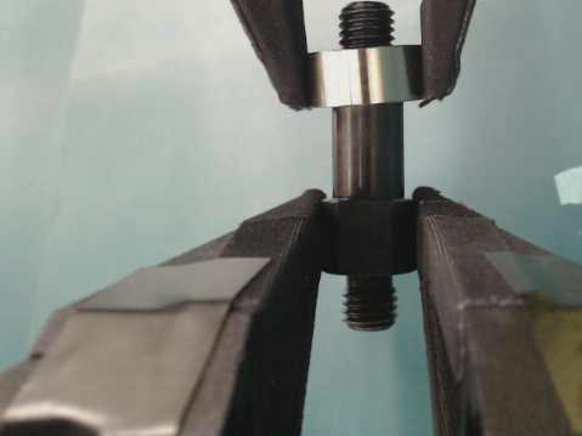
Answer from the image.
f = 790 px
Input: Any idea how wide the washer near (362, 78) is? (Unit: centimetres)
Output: 1.1 cm
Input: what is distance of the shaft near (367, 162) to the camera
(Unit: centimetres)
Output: 16.1 cm
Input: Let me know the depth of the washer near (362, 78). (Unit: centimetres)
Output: 15.7 cm
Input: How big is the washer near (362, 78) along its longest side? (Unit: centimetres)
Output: 2.0 cm
